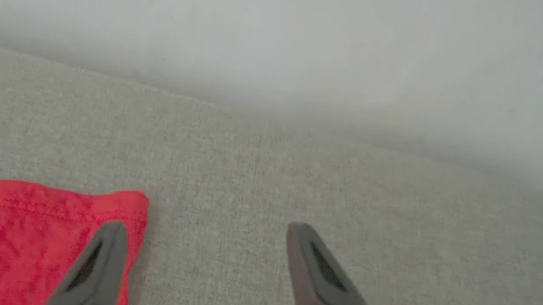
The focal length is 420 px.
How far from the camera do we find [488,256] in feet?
0.82

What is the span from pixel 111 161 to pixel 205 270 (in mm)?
85

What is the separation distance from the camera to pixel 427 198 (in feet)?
0.88

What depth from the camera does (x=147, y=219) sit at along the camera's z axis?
8.45 inches

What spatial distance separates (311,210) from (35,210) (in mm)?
150

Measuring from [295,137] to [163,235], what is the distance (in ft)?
0.36

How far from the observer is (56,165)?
223mm

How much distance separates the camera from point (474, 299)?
0.23m

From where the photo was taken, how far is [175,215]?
0.22 meters

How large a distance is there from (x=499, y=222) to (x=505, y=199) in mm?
20

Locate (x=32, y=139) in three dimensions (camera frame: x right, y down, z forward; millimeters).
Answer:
(-139, -9, 231)

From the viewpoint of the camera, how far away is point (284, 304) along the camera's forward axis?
7.96 inches

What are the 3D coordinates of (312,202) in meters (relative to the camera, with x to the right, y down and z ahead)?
(0.023, 0.029, 0.246)

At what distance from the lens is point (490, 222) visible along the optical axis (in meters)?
0.27

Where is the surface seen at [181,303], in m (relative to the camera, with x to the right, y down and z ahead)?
(-0.042, 0.072, 0.190)

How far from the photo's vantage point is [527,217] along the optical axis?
0.906ft
